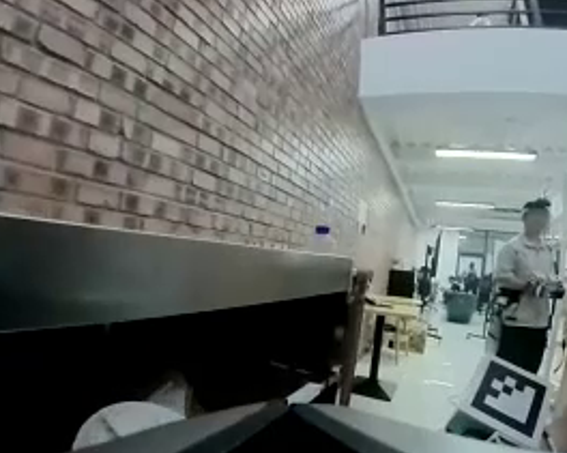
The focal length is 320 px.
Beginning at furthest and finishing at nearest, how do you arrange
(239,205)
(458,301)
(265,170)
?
1. (458,301)
2. (265,170)
3. (239,205)

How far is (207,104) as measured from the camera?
104.8cm

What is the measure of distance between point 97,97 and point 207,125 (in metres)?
0.412

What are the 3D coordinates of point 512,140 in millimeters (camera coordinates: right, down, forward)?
(2416, -947, 2996)

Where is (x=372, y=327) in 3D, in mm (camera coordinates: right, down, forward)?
(938, 1057, 3233)

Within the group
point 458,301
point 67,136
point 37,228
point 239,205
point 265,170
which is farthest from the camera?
point 458,301

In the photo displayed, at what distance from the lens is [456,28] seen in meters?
2.367

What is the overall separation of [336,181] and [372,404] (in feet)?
5.890

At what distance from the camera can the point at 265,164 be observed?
55.94 inches

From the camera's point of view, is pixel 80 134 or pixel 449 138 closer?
pixel 80 134

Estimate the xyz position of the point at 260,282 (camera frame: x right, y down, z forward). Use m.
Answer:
(-0.032, 0.078, 0.448)

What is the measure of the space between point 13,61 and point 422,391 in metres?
3.412

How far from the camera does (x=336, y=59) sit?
7.136 ft

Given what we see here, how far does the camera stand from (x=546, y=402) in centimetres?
17.6

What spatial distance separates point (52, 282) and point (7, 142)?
522mm

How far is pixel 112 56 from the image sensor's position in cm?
71.2

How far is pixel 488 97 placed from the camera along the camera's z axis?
2.288 m

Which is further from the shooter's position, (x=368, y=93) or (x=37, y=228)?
(x=368, y=93)

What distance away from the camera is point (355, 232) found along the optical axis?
2.910 meters

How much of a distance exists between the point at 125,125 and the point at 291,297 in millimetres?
613

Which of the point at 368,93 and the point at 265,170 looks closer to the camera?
the point at 265,170

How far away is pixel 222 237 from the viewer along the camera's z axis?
3.838 feet

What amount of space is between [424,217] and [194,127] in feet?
16.723
